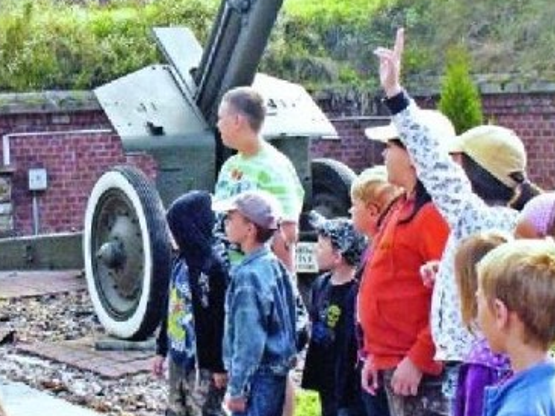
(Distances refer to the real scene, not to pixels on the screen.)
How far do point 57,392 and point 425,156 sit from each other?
4006 millimetres

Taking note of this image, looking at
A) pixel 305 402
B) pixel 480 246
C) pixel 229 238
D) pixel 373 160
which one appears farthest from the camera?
pixel 373 160

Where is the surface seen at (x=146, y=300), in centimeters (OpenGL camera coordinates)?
(-80, -56, -775)

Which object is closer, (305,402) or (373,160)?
(305,402)

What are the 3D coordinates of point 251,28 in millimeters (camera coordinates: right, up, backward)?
(-164, 1124, -7993)

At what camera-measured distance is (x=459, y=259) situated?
3.31m

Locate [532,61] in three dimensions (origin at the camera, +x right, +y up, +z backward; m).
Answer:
(2.59, 1.50, -13.16)

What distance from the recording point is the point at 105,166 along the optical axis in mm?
14084

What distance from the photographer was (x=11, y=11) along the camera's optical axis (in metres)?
15.8

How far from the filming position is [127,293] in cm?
819

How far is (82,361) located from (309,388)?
10.5 feet

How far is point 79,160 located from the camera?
14.0 m

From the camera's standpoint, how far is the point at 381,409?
4460 millimetres

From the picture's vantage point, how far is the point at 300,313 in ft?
17.1

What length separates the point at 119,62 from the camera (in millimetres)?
15023

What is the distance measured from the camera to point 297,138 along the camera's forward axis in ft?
28.9

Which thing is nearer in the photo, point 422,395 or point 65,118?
point 422,395

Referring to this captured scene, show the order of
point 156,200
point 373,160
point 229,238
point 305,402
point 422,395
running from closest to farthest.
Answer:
point 422,395, point 229,238, point 305,402, point 156,200, point 373,160

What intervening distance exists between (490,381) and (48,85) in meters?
11.9

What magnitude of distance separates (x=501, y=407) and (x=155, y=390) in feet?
15.5

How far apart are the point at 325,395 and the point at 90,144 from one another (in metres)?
9.38

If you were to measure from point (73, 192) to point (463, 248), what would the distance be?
11.0 metres

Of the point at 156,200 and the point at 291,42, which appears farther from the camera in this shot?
the point at 291,42
